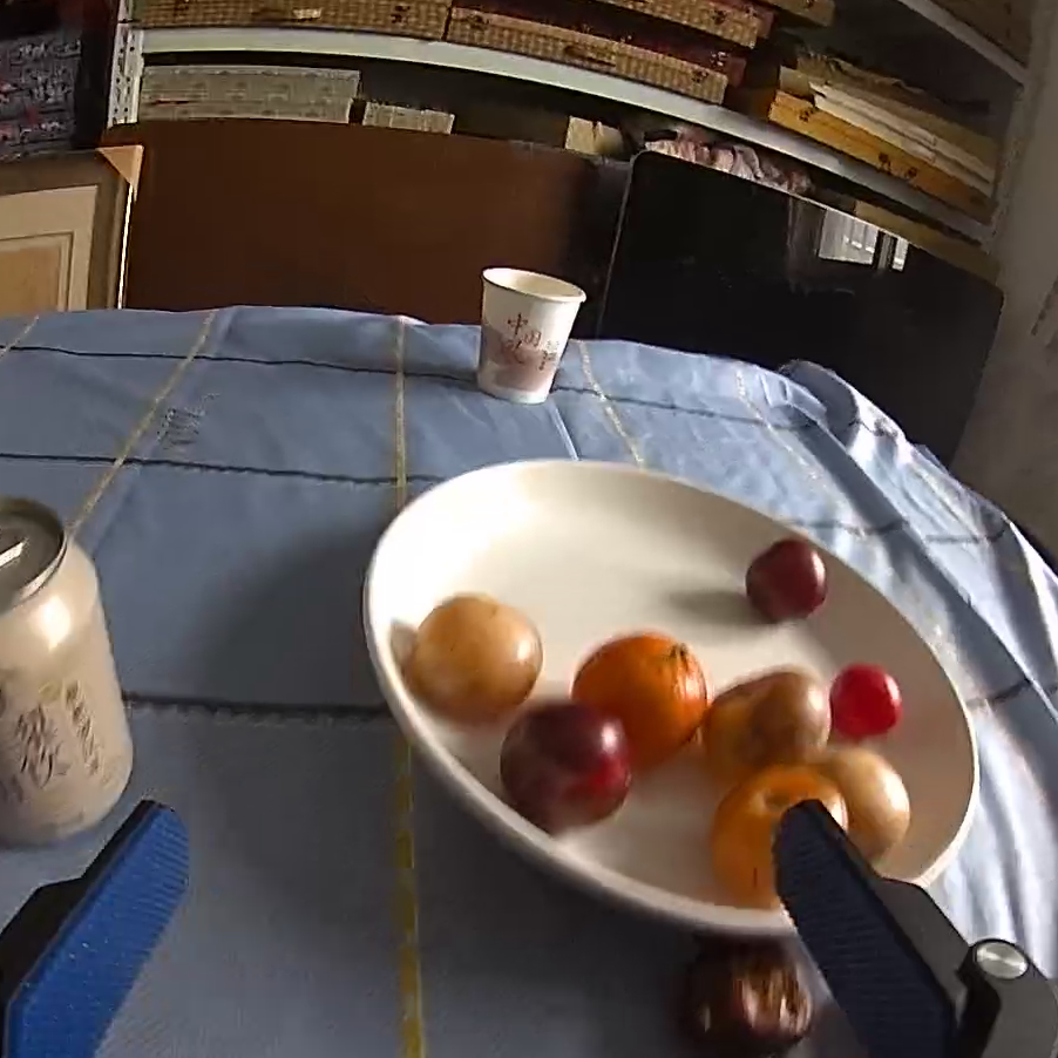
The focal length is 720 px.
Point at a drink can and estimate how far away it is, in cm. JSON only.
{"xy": [12, 676], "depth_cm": 14.6}
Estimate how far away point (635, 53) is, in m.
1.004
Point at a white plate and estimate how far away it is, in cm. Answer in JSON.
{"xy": [584, 529], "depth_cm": 35.1}
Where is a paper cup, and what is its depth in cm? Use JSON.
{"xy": [528, 336], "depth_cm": 46.9}
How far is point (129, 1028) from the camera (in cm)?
15.2
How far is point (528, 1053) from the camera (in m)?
0.169
